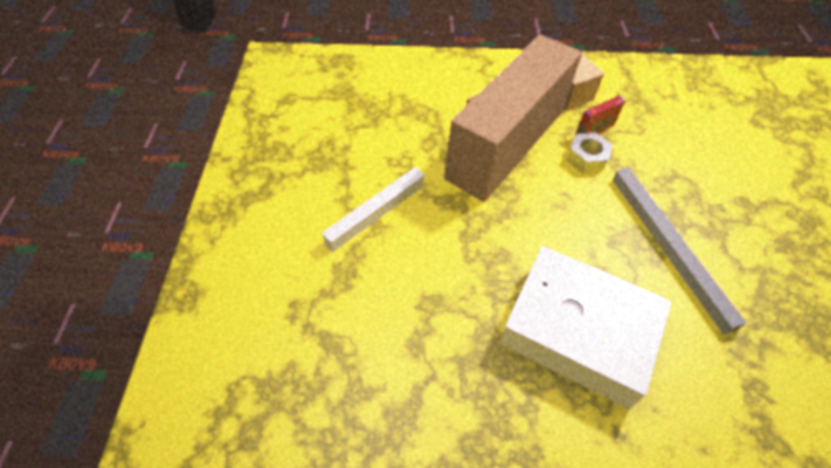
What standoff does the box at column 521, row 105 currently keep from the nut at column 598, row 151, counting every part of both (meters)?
0.03
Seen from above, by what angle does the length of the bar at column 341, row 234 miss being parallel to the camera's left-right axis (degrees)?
44
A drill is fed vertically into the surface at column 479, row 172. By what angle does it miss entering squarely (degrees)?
90
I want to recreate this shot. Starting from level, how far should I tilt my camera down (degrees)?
56
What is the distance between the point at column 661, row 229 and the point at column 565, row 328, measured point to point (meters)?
0.16
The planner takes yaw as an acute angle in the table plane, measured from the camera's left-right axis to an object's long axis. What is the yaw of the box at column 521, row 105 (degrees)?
53
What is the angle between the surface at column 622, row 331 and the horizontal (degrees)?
0
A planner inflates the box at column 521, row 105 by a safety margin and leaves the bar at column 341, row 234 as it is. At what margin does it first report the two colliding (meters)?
0.02
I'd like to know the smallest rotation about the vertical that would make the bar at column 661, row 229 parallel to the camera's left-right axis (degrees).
72
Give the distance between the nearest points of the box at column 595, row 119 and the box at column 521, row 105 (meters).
0.03
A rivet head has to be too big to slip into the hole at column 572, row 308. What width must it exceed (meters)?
0.02
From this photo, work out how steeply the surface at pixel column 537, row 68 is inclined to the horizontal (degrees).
0
